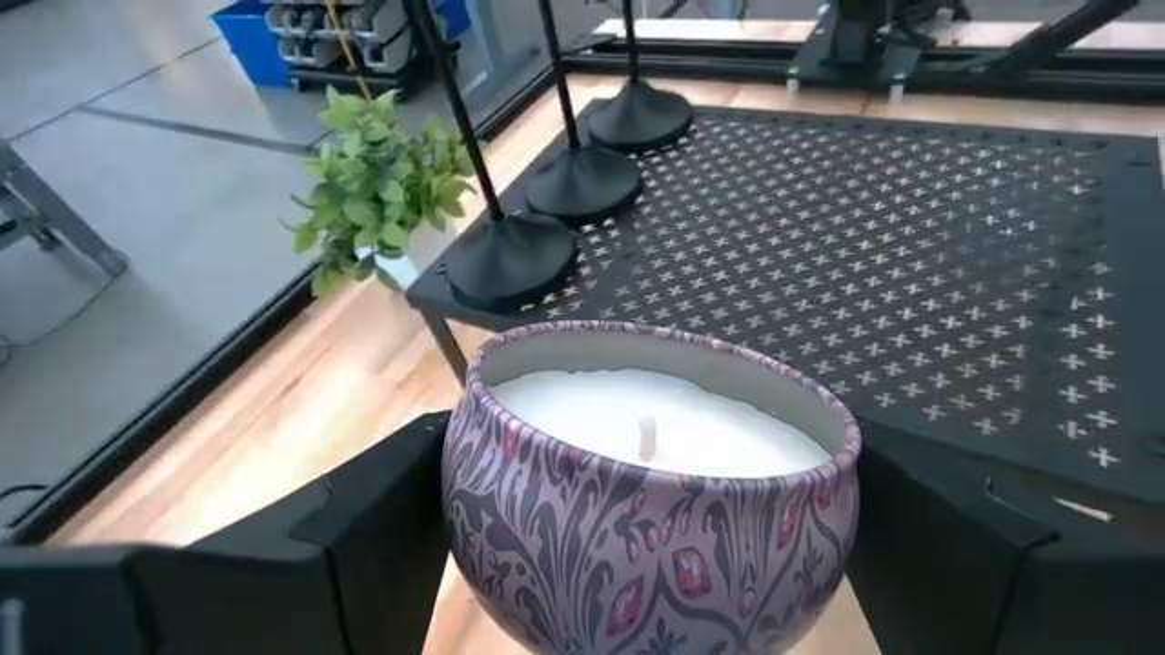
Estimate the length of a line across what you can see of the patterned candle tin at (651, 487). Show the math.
Physical span ≈ 5.8 cm
Edges: (443, 487), (858, 487)
Apparent span = 858 − 443 = 415 px
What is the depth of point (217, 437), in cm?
44.6
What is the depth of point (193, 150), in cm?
291.0
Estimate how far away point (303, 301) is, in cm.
54.5
